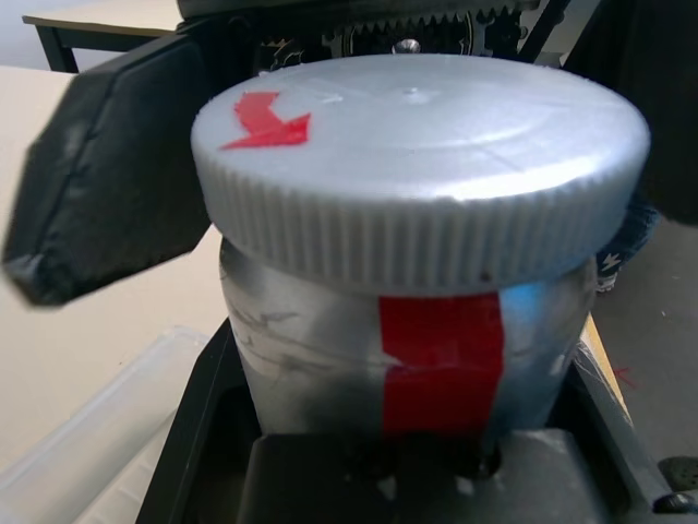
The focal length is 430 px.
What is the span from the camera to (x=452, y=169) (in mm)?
51

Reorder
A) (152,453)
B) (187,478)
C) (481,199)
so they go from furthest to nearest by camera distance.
1. (152,453)
2. (187,478)
3. (481,199)

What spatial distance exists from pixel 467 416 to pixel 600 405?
0.03m

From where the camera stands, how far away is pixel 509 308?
5.8 cm

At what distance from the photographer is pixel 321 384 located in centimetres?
6.4

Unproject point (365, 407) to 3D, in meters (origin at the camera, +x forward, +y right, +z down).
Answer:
(0.063, 0.002, 0.021)

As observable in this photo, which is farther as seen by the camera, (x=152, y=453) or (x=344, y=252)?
(x=152, y=453)

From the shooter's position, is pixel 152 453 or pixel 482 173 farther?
pixel 152 453

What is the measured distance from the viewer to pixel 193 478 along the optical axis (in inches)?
2.75

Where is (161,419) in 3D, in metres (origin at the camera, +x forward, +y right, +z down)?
(0.227, -0.103, 0.083)

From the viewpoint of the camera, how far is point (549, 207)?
4.9 centimetres

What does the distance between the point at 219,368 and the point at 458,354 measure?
53mm

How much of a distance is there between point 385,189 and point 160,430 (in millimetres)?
223

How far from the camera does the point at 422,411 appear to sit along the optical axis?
0.204ft

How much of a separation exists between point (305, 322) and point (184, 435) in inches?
1.43

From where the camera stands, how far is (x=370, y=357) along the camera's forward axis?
0.194 feet

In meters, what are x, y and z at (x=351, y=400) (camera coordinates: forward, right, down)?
(0.063, 0.000, 0.020)

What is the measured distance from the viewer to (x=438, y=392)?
6.1cm

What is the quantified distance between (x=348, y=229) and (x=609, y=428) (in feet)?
0.20

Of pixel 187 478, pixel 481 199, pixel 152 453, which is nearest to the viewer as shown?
pixel 481 199

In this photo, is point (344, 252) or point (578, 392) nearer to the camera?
point (344, 252)

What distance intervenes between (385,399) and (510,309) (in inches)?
0.85

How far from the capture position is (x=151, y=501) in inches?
2.63
